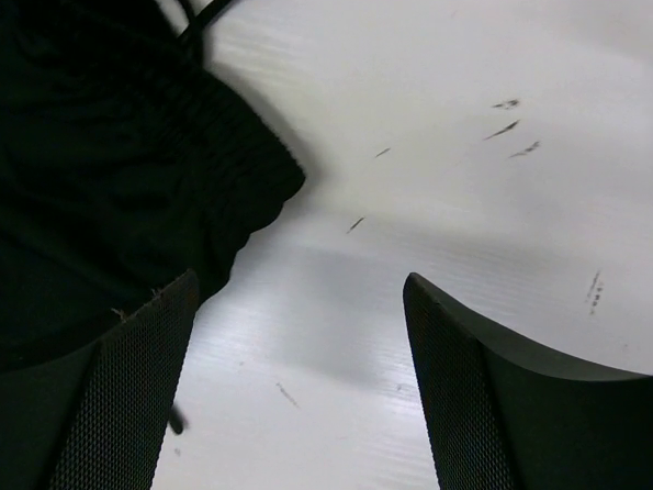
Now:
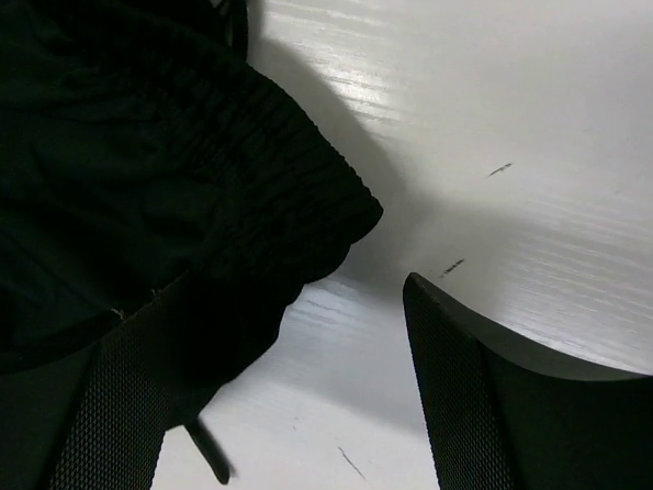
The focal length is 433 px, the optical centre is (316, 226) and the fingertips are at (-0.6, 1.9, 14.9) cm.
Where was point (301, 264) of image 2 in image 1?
[250, 216]
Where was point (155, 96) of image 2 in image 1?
[132, 98]
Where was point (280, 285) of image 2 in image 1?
[234, 234]
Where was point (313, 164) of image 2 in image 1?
[257, 141]
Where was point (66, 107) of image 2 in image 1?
[47, 108]
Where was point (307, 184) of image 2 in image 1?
[254, 155]
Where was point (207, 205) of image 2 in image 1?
[174, 181]
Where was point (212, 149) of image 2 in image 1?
[179, 137]
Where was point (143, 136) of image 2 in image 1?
[120, 130]
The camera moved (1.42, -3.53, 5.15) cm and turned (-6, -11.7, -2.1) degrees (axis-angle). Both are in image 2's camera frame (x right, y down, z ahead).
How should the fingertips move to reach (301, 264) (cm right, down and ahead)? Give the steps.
Same point in image 1: (250, 216)
Lens distortion: small
Corrected for the turn = (250, 216) rotated by (6, 11.7, 2.1) degrees = (340, 170)
Parallax in y = 170 - 264 = -94 px
Pixels from centre = 170 - 226 = -56 px
Depth = (focal length * move down - pixels from centre * move ahead) / parallax = (433 * (-3.53) - (-56) * 5.15) / (-94) = (-1528.49 - (-288.4)) / (-94) = -1240.09 / (-94) = 13.2 cm
Right of the camera = (x - centre x) * depth / focal length = (301 - 316) * 13.2 / 433 = -0.5 cm
Down from the camera = (y - centre y) * depth / focal length = (264 - 226) * 13.2 / 433 = 1.2 cm
From the fingertips = (right, down, depth) - fingertips = (-0.5, 1.2, 13.2) - (-0.6, 1.9, 14.9) = (0.1, -0.7, -1.7) cm
Is that point where the fingertips would close? maybe
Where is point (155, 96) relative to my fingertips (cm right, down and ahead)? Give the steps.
Same point in image 1: (132, 98)
Lens distortion: small
Corrected for the turn = (132, 98) rotated by (6, 11.7, 2.1) degrees = (230, 52)
Parallax in x = 230 - 155 = 75 px
Pixels from centre = 230 - 316 = -86 px
Depth = (focal length * move right - pixels from centre * move ahead) / parallax = (433 * 1.42 - (-86) * 5.15) / 75 = (614.86 - (-442.9)) / 75 = 1057.76 / 75 = 14.1 cm
Right of the camera = (x - centre x) * depth / focal length = (155 - 316) * 14.1 / 433 = -5.2 cm
Down from the camera = (y - centre y) * depth / focal length = (96 - 226) * 14.1 / 433 = -4.2 cm
From the fingertips = (right, down, depth) - fingertips = (-5.2, -4.2, 14.1) - (-0.6, 1.9, 14.9) = (-4.6, -6.1, -0.8) cm
Is that point where the fingertips would close? no
